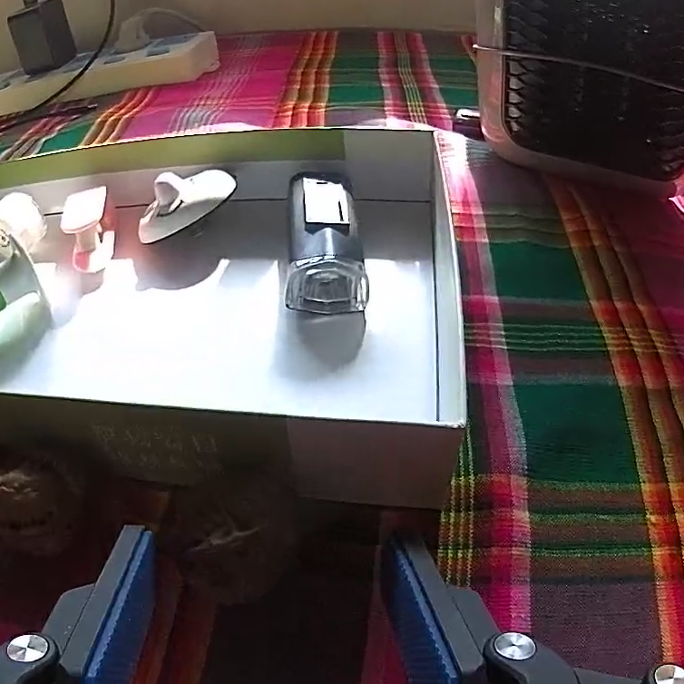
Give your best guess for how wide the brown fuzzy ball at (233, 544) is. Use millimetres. 30 millimetres
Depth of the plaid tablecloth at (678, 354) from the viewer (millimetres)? 157 millimetres
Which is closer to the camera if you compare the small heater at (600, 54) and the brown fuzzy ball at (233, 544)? The brown fuzzy ball
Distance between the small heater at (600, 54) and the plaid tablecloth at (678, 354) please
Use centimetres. 13.1 centimetres
